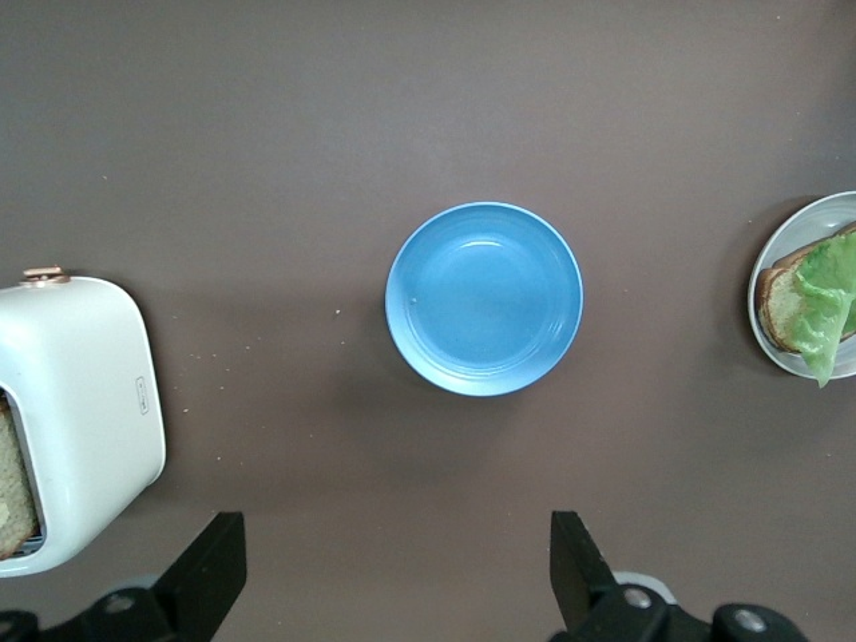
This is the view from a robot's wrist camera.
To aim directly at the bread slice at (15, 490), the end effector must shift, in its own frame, down.
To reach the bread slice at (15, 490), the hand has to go left.
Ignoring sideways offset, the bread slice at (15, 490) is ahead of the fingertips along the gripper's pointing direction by 8.5 inches.
